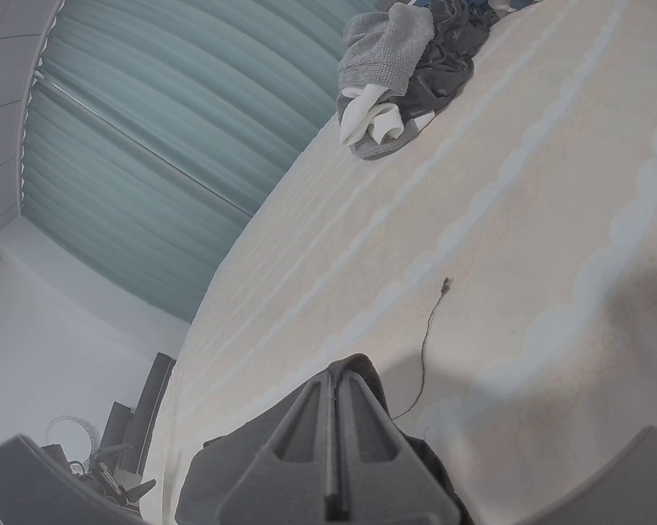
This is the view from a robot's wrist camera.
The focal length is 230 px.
Query: camera-to-surface at column 168, row 197 minus camera-to-surface at column 399, row 313?
Result: 135.3 cm.
